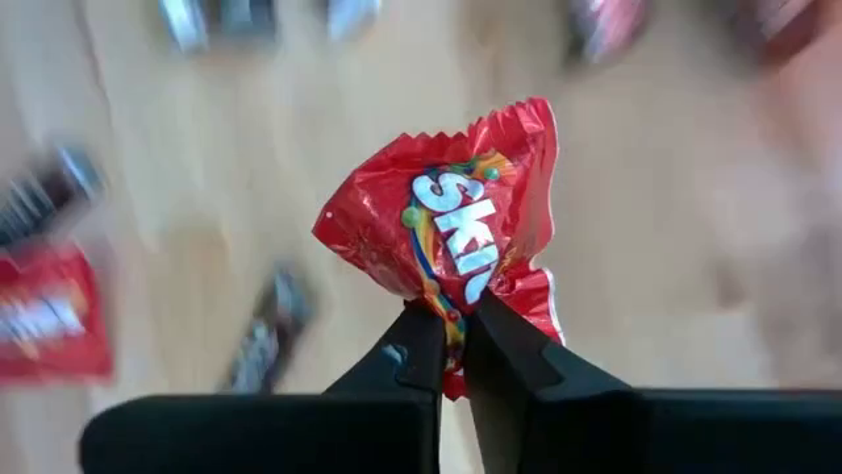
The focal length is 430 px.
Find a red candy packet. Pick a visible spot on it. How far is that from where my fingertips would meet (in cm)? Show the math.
Where the fingertips would meet: at (461, 309), depth: about 10.9 cm
Red candy packet: at (54, 342), depth: about 20.8 cm
Forward = object depth - fingertip depth = 20.8 - 10.9 = 9.9 cm
Right of the fingertips: about -19.0 cm
Down from the fingertips: about 3.4 cm
Total distance = sqrt(forward^2 + right^2 + down^2) = sqrt(9.9^2 + (-19.0)^2 + 3.4^2) = 21.7 cm
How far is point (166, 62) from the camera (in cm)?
21.8
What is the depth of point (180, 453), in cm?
3.5
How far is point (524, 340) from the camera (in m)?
0.07
